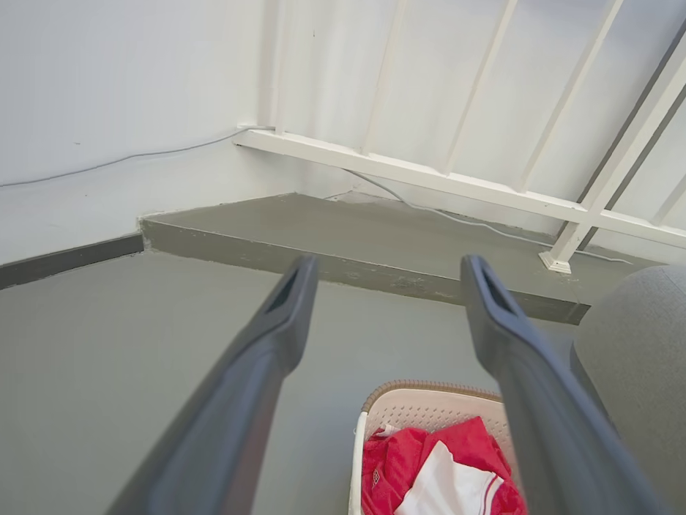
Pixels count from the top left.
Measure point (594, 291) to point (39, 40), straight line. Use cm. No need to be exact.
121

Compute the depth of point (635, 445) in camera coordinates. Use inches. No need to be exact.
19

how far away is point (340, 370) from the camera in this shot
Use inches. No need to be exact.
26

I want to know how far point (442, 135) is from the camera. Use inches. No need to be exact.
39

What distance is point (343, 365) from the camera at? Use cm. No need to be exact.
66

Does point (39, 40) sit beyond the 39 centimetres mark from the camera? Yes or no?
Yes.

